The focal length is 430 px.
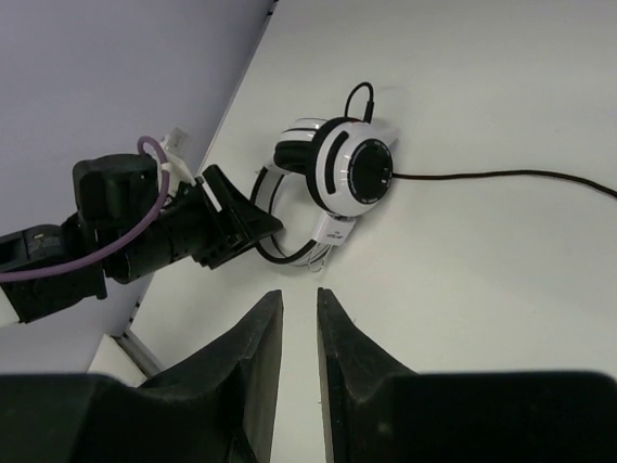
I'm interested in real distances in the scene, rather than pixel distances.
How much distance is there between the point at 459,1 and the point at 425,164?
211 millimetres

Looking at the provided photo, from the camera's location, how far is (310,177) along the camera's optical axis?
41.1 cm

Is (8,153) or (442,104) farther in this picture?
(8,153)

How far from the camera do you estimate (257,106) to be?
0.709m

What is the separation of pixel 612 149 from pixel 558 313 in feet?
0.463

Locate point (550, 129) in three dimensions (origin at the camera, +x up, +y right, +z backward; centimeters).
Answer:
(9.1, 21.6, -38.0)

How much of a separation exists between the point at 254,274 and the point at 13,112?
16.78 inches

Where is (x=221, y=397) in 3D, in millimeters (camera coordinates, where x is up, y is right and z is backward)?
(-24, -12, -60)

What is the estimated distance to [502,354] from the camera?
0.340 m

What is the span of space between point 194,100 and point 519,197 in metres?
0.607

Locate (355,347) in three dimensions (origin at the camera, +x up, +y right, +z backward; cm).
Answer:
(-2.5, 1.0, -9.2)

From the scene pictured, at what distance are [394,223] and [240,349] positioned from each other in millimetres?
377

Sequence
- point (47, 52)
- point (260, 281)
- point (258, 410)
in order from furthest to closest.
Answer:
point (47, 52)
point (260, 281)
point (258, 410)

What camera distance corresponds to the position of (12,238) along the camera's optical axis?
375 millimetres

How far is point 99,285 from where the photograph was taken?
38.6 centimetres

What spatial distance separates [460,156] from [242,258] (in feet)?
1.043

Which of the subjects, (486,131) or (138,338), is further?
(138,338)

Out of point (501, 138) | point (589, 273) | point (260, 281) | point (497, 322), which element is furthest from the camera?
point (260, 281)

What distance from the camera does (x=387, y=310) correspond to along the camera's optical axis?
1.388 feet

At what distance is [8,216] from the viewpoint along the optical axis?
2.134 ft

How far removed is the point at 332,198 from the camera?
1.353 feet

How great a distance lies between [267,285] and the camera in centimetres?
54.6
